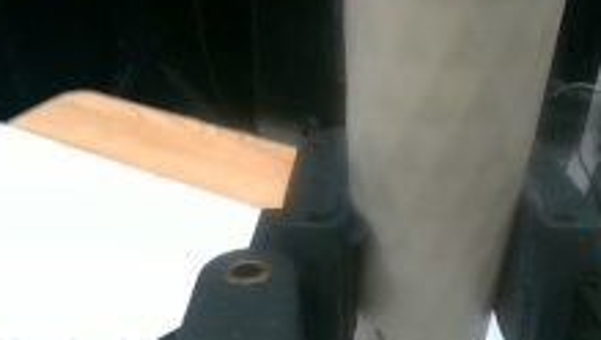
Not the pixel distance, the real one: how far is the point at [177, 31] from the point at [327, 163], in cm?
Roughly 134.2 cm.
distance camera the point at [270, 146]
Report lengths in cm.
About 48.1 cm.
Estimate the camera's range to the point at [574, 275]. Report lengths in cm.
I'd estimate 7.5 cm.
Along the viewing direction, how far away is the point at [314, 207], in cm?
I'd estimate 8.3 cm.
